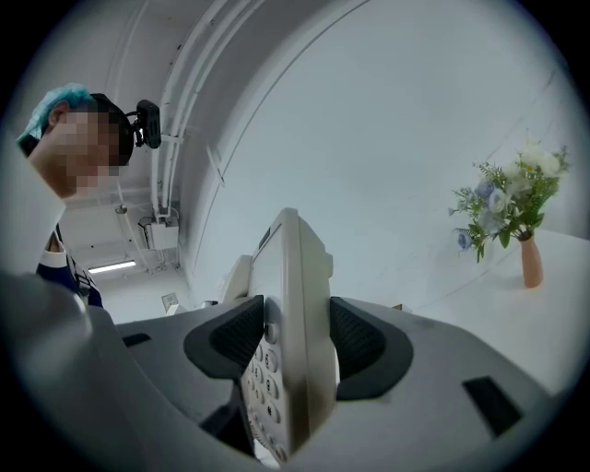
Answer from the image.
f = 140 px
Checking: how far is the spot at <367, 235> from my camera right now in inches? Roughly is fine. About 19 inches.
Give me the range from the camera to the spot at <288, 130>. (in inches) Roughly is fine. About 25 inches.
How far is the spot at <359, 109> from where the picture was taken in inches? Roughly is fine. About 16 inches.
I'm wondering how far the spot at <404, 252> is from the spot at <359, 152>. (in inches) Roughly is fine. About 15 inches.
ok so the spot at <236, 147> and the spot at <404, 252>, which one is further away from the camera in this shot The spot at <236, 147>.
